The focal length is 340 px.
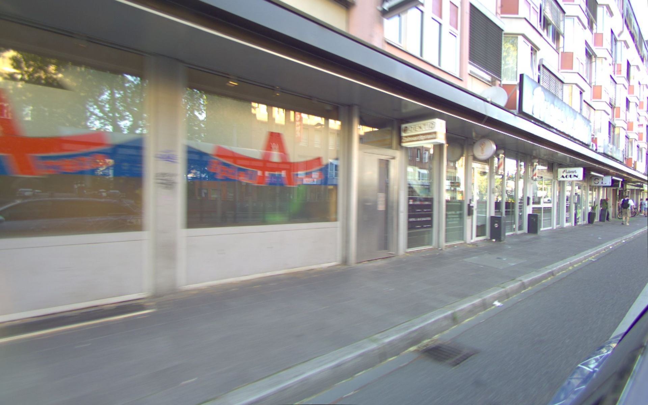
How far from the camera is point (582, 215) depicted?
18623mm

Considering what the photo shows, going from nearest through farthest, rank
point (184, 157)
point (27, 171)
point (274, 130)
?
point (27, 171), point (184, 157), point (274, 130)

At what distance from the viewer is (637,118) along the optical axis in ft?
93.4

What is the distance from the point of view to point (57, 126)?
3.63 metres

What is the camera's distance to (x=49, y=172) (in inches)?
142

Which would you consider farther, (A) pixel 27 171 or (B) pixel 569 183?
(B) pixel 569 183

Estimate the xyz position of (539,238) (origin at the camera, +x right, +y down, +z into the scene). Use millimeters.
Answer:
(7322, 1271, 11164)

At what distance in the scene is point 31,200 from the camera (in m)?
3.50

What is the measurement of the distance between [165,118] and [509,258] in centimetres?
734

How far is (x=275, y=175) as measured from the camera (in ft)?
17.9

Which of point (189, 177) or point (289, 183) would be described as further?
point (289, 183)

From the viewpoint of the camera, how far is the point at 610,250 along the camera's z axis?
31.9 feet

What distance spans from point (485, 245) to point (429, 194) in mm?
2270

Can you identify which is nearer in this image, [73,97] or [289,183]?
[73,97]

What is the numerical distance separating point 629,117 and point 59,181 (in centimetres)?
3847

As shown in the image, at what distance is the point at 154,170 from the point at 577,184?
2035 centimetres

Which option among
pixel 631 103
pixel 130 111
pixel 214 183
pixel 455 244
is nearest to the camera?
pixel 130 111

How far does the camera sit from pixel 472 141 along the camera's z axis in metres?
9.66

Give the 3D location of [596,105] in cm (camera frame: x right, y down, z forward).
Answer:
(1586, -510, 1917)

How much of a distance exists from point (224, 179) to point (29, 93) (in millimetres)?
2278

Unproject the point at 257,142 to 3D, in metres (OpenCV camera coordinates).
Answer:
(-0.97, -0.84, 5.21)

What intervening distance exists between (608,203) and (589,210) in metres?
3.66

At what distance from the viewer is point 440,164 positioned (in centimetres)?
858
